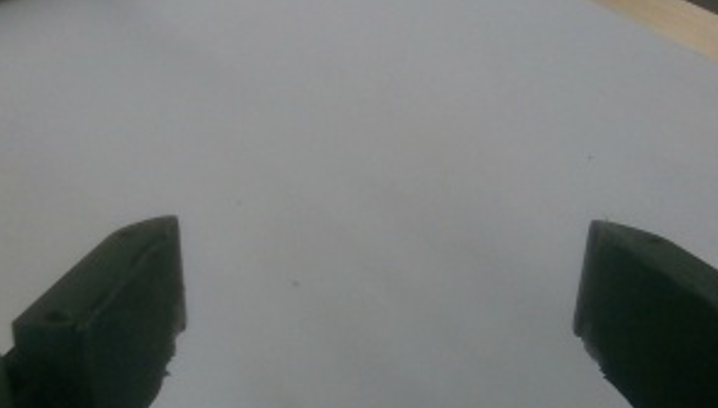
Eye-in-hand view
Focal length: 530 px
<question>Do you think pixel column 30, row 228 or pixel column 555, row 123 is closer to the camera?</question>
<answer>Pixel column 30, row 228</answer>
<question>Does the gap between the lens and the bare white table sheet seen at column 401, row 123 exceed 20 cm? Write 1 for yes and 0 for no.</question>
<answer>1</answer>
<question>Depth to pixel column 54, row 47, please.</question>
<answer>Around 27.9 cm</answer>
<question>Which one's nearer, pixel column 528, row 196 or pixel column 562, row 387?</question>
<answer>Pixel column 562, row 387</answer>
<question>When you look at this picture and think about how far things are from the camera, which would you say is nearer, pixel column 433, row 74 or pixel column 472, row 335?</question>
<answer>Pixel column 472, row 335</answer>
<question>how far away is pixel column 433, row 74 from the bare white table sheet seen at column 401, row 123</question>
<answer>Around 4.2 cm</answer>
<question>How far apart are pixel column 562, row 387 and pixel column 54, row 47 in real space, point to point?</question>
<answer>Around 29.3 cm</answer>
